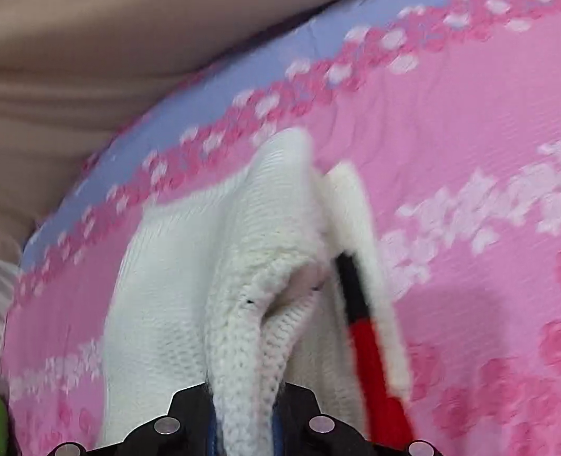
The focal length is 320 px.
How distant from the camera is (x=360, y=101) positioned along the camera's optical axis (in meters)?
0.336

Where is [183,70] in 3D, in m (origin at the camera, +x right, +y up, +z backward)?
(-0.179, 0.322, -0.570)

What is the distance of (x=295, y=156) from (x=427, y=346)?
0.154 meters

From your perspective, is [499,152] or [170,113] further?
[170,113]

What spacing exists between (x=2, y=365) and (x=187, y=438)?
3.212ft

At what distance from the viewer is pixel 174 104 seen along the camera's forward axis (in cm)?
57.6

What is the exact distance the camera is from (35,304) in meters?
0.583

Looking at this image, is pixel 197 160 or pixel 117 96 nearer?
pixel 197 160

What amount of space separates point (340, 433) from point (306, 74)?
420mm

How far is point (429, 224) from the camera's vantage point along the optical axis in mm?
244

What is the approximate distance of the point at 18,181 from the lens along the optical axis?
667 millimetres

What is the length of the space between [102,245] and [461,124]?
1.782 feet

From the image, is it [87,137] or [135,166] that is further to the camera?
[87,137]

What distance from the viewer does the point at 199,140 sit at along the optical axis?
0.462m

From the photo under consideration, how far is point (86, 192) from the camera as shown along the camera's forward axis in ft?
2.062

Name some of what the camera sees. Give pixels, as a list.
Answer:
- pink cover (504, 139)

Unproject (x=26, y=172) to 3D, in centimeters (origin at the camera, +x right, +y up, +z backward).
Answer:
(-66.0, 18.2, -65.9)

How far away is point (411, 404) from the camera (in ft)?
0.598
